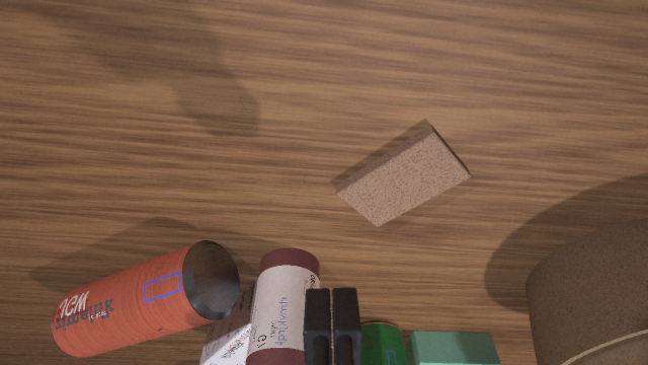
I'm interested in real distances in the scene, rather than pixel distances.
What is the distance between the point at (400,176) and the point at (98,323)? 22.0 cm
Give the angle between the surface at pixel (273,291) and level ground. 90°
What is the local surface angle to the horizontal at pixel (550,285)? 76°
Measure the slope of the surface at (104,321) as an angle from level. 39°
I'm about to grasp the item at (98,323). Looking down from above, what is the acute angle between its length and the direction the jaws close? 26°
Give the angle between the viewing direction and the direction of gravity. 43°
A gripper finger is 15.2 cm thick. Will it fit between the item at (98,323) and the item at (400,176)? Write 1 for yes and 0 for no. 0
